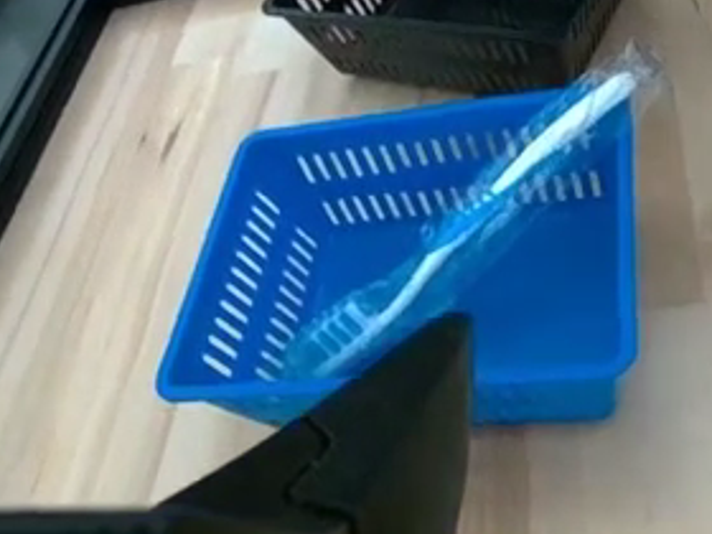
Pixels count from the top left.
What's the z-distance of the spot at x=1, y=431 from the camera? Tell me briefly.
The camera is 38 centimetres from the spot at x=1, y=431.
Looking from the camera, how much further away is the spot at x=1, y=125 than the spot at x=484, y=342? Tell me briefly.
Roughly 19 centimetres.
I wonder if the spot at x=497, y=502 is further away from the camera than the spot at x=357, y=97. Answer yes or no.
No.
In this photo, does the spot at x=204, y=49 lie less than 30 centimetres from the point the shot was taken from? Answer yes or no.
No.
